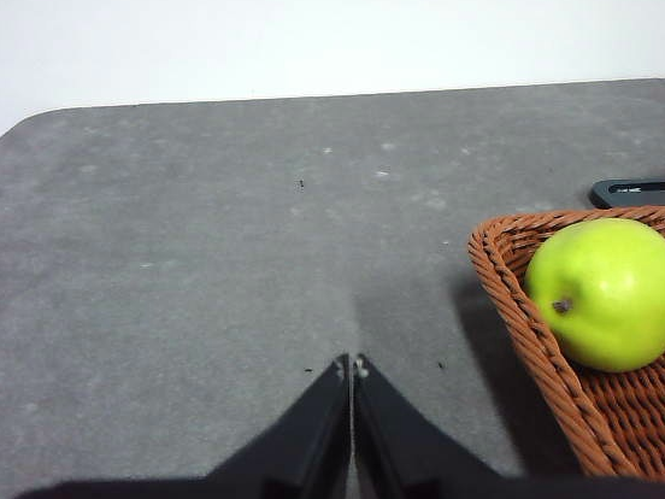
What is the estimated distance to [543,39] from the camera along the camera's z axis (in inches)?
28.96

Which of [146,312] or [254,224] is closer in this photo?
[146,312]

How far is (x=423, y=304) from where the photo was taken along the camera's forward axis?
0.349m

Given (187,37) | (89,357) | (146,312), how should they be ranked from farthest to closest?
(187,37), (146,312), (89,357)

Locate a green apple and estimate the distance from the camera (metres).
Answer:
(610,294), 0.231 metres

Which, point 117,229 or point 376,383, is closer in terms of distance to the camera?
point 376,383

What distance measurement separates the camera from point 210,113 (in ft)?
2.271

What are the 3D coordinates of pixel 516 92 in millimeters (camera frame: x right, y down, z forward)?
(248, -212, 739)

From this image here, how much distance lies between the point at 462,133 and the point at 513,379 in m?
0.383

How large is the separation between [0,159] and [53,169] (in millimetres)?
71

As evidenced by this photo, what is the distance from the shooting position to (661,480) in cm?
22.0

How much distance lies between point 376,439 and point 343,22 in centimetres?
68.9

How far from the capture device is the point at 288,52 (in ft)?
2.339

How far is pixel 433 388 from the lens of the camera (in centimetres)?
28.6

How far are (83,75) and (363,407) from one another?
0.723 metres

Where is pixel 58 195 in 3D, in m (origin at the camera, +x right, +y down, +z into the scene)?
(-0.246, -0.048, 0.504)

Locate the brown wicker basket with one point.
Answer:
[607, 417]

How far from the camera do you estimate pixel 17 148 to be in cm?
60.9

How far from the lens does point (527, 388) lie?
28.4cm
